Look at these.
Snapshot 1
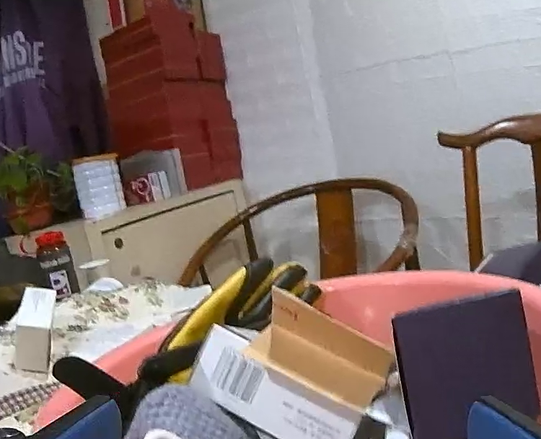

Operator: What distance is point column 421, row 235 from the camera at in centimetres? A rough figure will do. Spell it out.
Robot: One hundred fifty-eight centimetres
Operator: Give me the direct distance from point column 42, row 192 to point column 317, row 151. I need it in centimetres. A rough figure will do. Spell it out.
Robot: Eighty-seven centimetres
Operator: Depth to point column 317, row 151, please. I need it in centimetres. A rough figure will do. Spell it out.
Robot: One hundred seventy-four centimetres
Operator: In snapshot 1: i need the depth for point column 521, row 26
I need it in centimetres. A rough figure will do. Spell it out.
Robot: One hundred twenty-nine centimetres
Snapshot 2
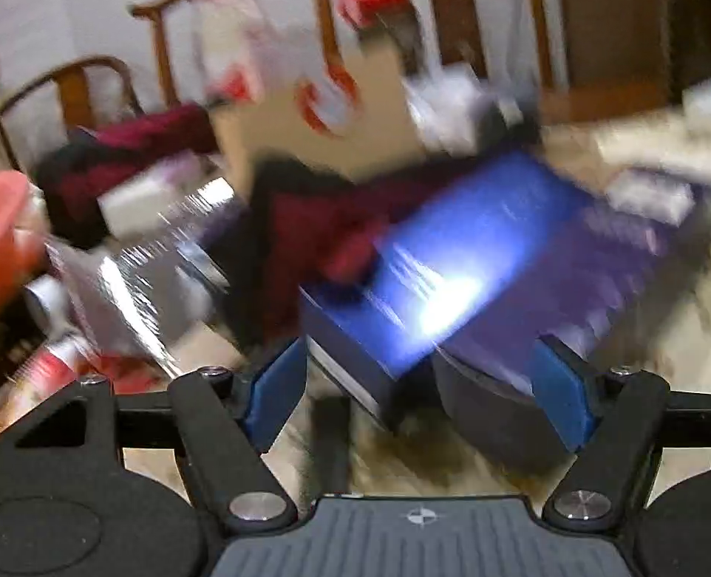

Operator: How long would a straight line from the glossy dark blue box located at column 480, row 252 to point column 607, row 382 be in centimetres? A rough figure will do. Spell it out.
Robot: Eighteen centimetres
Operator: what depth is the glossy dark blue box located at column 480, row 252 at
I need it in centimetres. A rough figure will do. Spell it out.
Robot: Twenty-six centimetres
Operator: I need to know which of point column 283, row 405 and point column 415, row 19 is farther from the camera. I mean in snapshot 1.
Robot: Point column 415, row 19
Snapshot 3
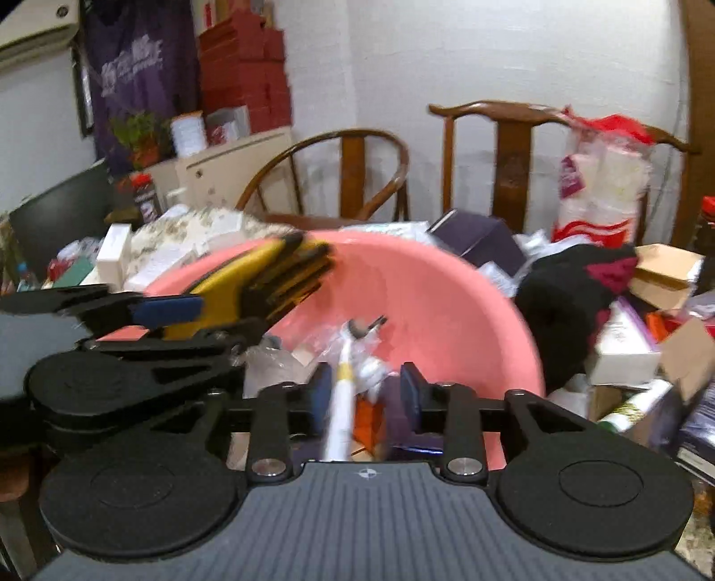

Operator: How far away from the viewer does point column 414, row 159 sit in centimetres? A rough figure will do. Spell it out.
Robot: One hundred thirty-five centimetres
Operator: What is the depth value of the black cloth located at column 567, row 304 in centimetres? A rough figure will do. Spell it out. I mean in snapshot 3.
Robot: Nineteen centimetres
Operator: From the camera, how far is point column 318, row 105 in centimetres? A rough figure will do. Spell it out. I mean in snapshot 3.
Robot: One hundred forty-two centimetres
